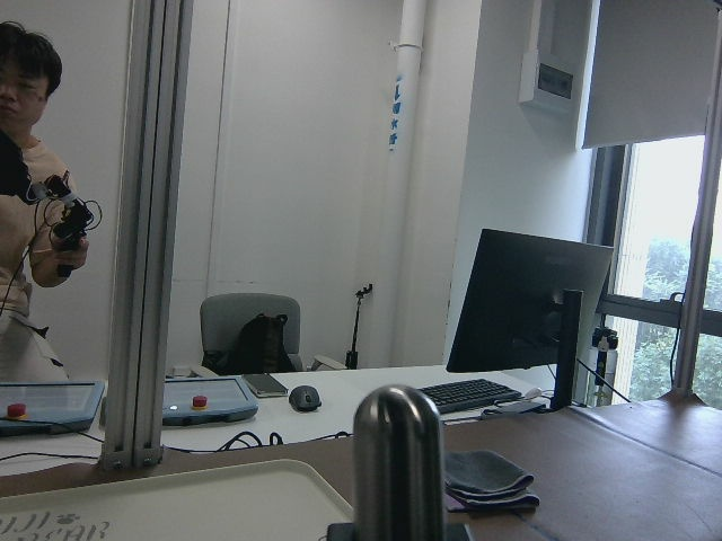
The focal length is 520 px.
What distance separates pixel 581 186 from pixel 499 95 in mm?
759

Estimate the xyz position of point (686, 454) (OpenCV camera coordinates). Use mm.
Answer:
(539, 301, 866)

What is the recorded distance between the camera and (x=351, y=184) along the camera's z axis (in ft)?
9.618

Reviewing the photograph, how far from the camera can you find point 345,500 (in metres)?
0.611

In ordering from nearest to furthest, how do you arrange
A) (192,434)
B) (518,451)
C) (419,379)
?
1. (518,451)
2. (192,434)
3. (419,379)

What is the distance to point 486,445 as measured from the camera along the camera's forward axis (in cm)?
82.4

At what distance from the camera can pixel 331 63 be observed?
277.8cm

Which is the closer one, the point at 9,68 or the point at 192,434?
the point at 192,434

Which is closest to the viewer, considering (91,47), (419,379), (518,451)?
(518,451)

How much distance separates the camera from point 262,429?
3.500 feet

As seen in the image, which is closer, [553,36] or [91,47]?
[91,47]

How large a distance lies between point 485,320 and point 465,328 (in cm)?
5.8

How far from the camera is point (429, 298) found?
2.586m

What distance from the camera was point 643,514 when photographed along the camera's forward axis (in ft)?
2.108

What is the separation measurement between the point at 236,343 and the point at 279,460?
4.777 feet

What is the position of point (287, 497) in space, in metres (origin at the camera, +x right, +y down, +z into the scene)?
(-0.085, 0.257, 0.601)

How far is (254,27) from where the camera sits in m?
2.563

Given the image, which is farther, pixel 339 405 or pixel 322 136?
pixel 322 136

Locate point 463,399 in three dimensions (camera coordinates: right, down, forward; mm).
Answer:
(261, 324, 1349)

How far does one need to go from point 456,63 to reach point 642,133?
0.955 meters

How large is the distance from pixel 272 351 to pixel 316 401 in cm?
88.9

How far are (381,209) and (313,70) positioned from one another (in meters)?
0.804

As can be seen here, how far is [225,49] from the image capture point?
2512 mm
